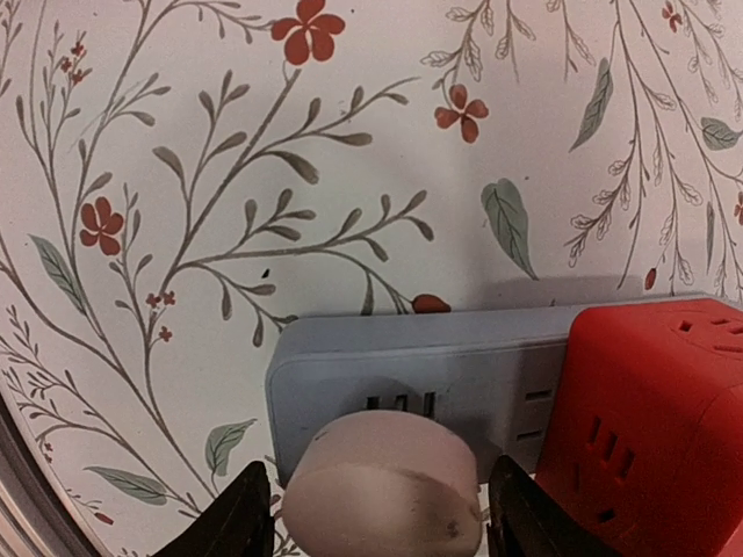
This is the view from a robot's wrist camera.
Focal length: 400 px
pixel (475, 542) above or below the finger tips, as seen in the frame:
below
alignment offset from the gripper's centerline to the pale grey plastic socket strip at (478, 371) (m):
0.02 to the right, 0.03 up
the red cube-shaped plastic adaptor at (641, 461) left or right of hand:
right
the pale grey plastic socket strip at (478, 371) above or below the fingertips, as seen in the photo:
above
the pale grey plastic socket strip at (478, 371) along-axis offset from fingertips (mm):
6
